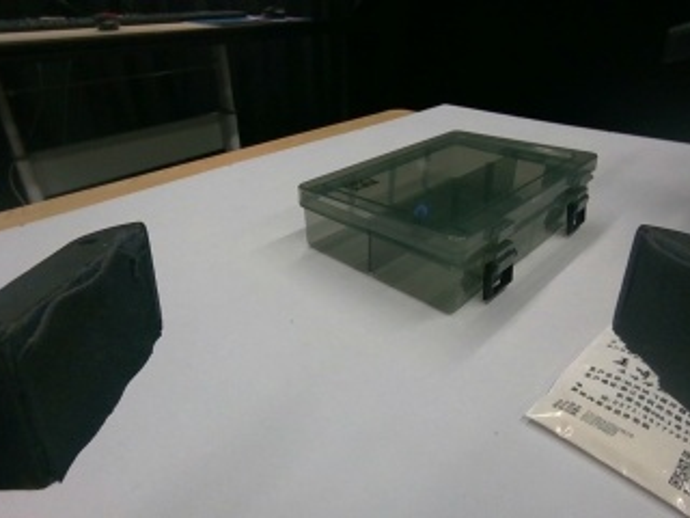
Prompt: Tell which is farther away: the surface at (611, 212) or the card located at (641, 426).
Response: the surface at (611, 212)

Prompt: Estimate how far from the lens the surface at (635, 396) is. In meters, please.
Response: 0.208 m

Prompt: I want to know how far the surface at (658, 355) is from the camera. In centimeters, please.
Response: 7.5 cm

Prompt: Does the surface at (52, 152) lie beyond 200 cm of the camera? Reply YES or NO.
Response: NO

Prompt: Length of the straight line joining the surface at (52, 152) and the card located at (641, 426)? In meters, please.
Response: 1.759 m

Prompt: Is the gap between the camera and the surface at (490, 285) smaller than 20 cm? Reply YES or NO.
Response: NO

